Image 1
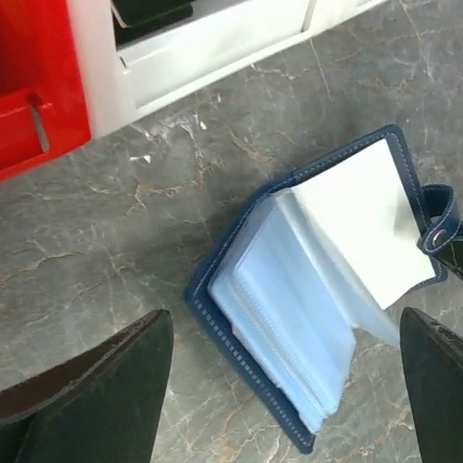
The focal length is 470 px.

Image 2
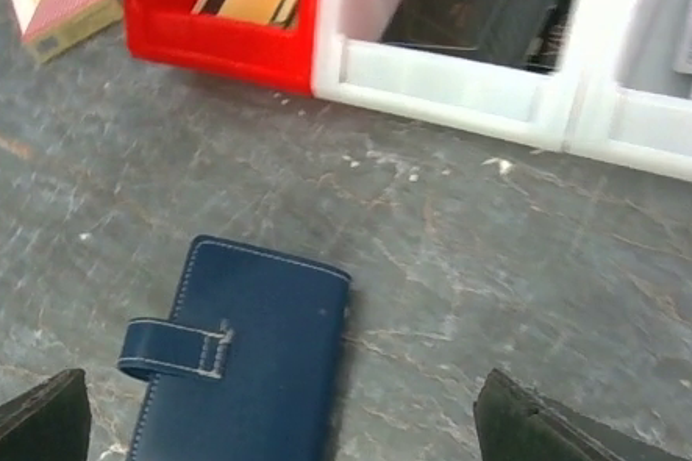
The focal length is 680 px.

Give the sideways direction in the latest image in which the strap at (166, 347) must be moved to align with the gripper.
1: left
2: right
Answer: 2: right
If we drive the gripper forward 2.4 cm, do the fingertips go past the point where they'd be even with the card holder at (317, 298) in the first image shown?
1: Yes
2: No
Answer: 2: No
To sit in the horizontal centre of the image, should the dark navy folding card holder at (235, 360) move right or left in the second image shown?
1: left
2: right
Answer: 2: right
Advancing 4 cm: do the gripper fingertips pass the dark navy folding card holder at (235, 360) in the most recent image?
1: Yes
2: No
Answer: 2: No
